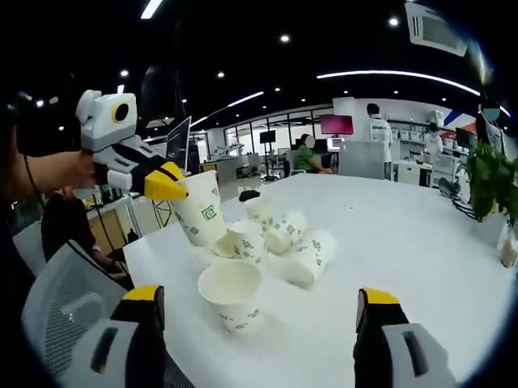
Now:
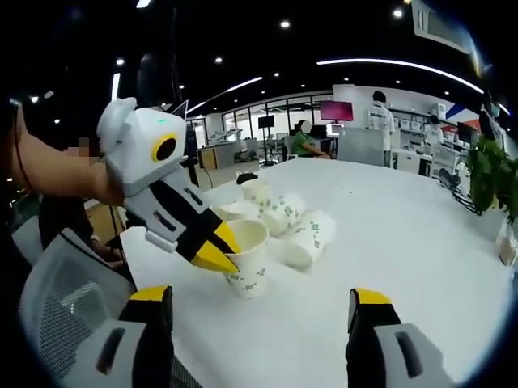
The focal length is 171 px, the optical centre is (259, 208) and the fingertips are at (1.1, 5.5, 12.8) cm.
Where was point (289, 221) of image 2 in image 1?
[291, 240]
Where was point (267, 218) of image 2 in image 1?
[270, 237]
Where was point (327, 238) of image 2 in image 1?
[329, 255]
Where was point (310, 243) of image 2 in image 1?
[312, 262]
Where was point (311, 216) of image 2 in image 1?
[313, 234]
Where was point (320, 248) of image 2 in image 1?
[322, 266]
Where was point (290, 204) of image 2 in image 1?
[292, 223]
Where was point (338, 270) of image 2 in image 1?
[340, 286]
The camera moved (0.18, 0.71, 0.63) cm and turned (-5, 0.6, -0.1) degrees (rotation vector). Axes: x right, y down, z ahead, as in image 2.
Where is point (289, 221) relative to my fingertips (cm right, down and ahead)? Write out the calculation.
In image 1: (291, 240)
Lens distortion: small
Corrected for the turn = (291, 240) rotated by (5, -0.6, 0.1) degrees = (289, 225)
Disparity in y = 225 − 221 = 4 px, too small to triangulate
Estimated depth ≈ 33.6 cm
Right of the camera = (x − centre x) × depth ÷ focal length = (289 − 259) × 33.6 ÷ 171 = 5.9 cm
Down from the camera = (y − centre y) × depth ÷ focal length = (221 − 208) × 33.6 ÷ 171 = 2.6 cm
Offset = (right, down, depth) − fingertips = (5.9, 2.6, 33.6) − (1.1, 5.5, 12.8) = (4.8, -2.9, 20.8) cm
Would the fingertips close on that exact spot? no
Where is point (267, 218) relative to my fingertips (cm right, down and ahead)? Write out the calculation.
In image 1: (270, 237)
Lens distortion: small
Corrected for the turn = (270, 237) rotated by (5, -0.6, 0.1) degrees = (268, 222)
Disparity in y = 222 − 218 = 4 px, too small to triangulate
Estimated depth ≈ 33.3 cm
Right of the camera = (x − centre x) × depth ÷ focal length = (267 − 259) × 33.3 ÷ 171 = 1.6 cm
Down from the camera = (y − centre y) × depth ÷ focal length = (218 − 208) × 33.3 ÷ 171 = 1.9 cm
Offset = (right, down, depth) − fingertips = (1.6, 1.9, 33.3) − (1.1, 5.5, 12.8) = (0.5, -3.6, 20.5) cm
Would the fingertips close on that exact spot? no
